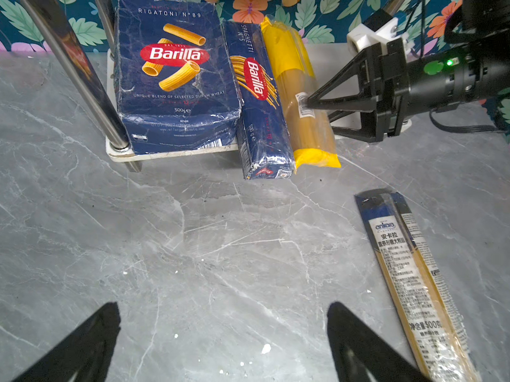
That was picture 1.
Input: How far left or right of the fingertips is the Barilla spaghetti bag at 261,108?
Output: right 5.3 cm
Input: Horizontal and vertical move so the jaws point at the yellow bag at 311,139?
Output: right 11.9 cm and up 2.0 cm
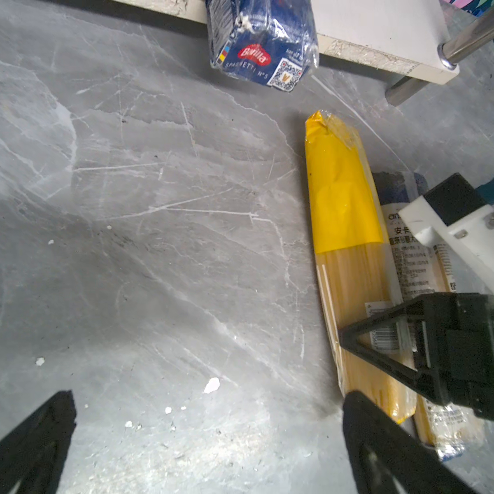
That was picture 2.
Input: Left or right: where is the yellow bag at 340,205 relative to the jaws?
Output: right
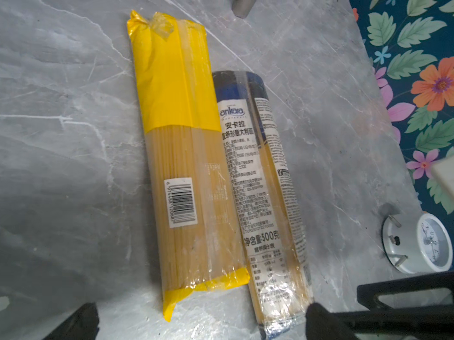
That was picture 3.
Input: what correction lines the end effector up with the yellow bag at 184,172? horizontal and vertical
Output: left 1.4 cm and up 1.9 cm
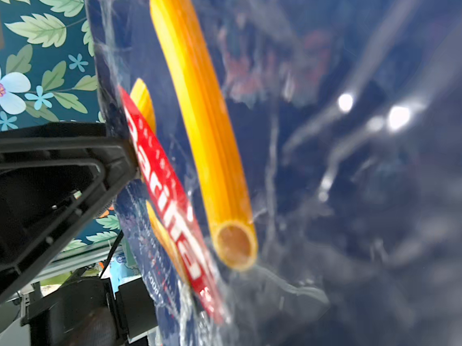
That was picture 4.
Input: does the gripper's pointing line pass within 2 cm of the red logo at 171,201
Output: no
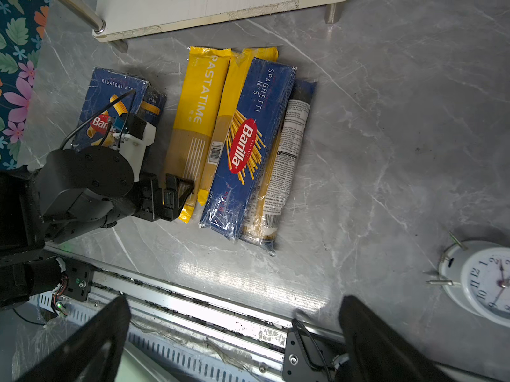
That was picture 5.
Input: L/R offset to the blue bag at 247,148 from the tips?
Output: right 2.5 cm
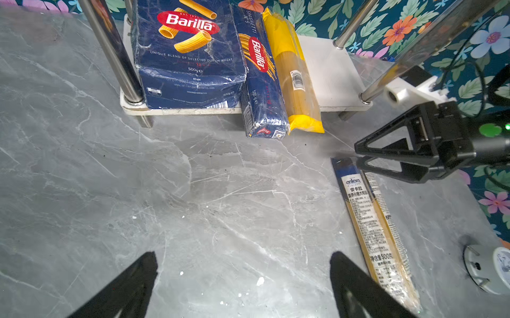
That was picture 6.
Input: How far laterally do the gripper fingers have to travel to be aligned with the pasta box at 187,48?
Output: left 7.6 cm
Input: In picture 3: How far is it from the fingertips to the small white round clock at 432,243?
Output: about 41.0 cm
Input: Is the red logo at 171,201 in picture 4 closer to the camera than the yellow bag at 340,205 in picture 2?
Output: yes
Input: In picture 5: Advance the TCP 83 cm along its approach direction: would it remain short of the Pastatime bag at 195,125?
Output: no
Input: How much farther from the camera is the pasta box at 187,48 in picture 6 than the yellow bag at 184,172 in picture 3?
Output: 6.2 cm
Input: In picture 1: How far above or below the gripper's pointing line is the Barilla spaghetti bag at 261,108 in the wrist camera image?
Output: up 5.4 cm
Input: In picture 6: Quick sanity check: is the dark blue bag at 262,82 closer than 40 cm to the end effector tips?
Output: yes
